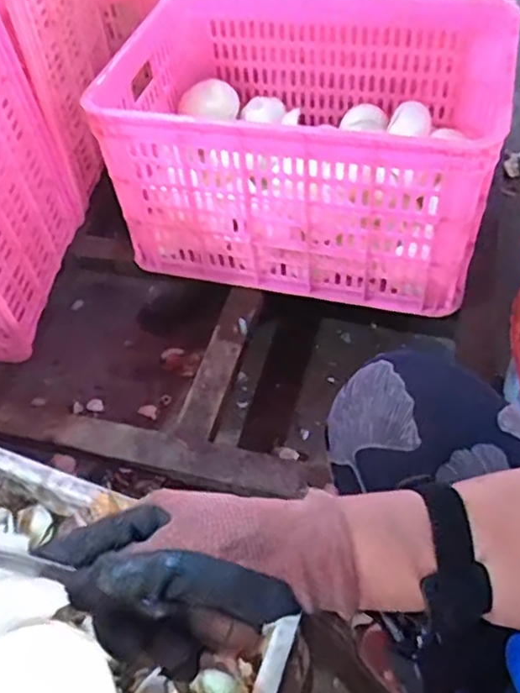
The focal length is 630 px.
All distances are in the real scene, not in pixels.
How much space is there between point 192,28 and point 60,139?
27.5cm

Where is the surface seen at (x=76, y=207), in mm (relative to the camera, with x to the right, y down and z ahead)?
(-302, -227, 1028)

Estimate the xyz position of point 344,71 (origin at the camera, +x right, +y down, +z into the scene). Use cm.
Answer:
(13.6, -44.6, 102.5)

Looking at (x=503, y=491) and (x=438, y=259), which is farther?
(x=438, y=259)

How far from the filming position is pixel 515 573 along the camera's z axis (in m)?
0.325

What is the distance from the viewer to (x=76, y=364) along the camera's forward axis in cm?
107.5

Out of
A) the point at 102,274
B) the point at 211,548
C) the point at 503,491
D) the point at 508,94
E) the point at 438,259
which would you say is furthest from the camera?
the point at 102,274

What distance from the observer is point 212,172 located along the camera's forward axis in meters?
0.817

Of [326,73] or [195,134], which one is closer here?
[195,134]

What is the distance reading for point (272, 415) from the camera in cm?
100.4

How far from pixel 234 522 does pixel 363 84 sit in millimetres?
907

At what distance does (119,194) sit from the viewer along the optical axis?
0.889 meters

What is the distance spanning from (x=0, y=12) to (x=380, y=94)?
0.589 metres

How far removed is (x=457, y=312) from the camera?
3.006 feet

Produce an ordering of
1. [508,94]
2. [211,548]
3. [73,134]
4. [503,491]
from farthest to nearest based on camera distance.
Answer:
[73,134] → [508,94] → [503,491] → [211,548]

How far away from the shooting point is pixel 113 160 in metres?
0.837

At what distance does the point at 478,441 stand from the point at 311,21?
0.786 metres

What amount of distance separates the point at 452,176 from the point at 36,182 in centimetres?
56.8

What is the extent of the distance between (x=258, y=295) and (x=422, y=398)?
23.03 inches

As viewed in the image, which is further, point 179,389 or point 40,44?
point 179,389

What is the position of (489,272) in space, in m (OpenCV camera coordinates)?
(0.391, -0.126, 1.087)

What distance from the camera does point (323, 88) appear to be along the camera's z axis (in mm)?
1052

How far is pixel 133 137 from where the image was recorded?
2.620 feet
